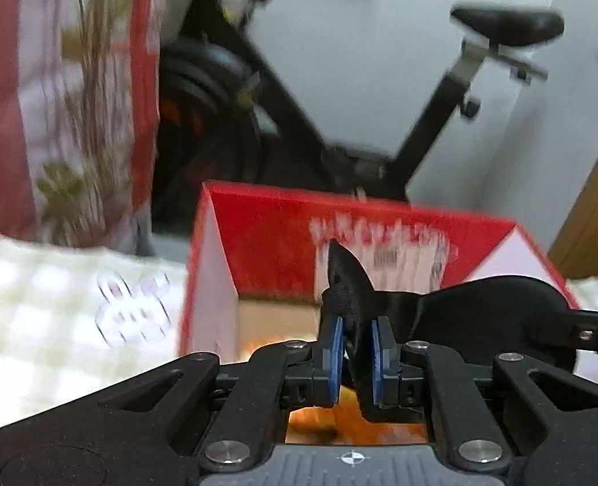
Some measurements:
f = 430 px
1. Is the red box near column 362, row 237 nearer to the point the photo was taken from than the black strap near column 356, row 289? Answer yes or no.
No
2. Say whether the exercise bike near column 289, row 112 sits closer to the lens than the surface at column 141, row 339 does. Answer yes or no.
No
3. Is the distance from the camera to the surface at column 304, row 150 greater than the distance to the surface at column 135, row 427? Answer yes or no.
Yes
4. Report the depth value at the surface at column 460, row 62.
About 809 millimeters
